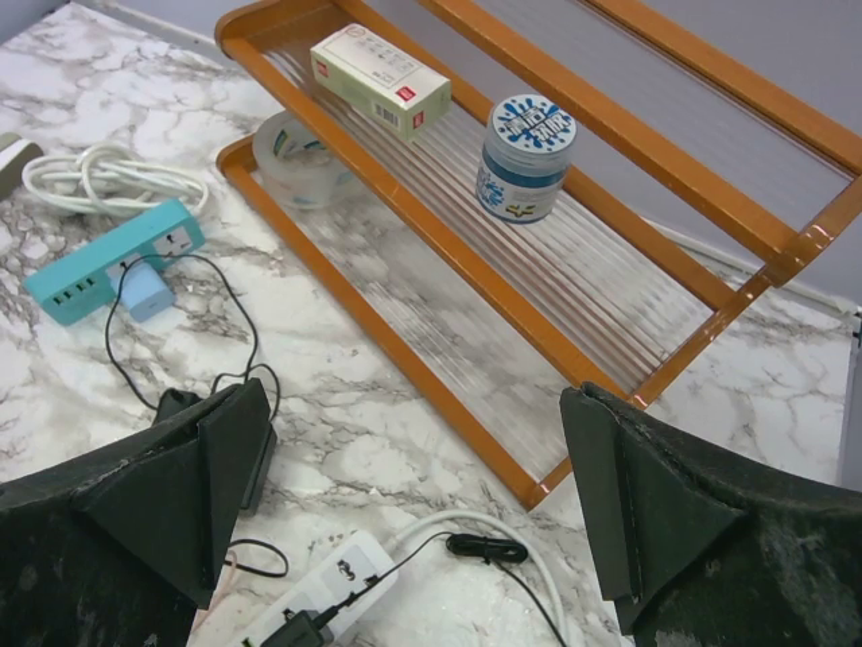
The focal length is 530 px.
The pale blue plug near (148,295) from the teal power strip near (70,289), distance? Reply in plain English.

That's roughly 65 mm.

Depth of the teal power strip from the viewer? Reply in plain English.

It's 479 mm away.

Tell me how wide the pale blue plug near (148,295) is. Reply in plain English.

40 mm or so.

